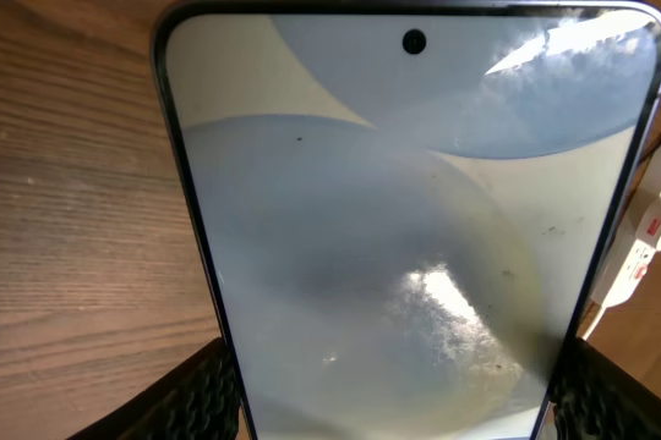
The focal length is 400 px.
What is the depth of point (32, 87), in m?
0.170
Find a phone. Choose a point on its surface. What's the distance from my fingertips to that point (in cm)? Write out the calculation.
Where the fingertips would meet: at (377, 361), depth ≈ 9.5 cm
Phone: at (407, 136), depth ≈ 6.4 cm
Ahead = object depth − fingertip depth = 6.4 − 9.5 = -3.1 cm
Right of the fingertips ≈ 0.5 cm
Down from the fingertips ≈ -4.7 cm
Total distance = √(ahead² + right² + down²) = √((-3.1)² + 0.5² + (-4.7)²) = 5.7 cm
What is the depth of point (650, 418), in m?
0.063
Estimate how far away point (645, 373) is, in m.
0.752
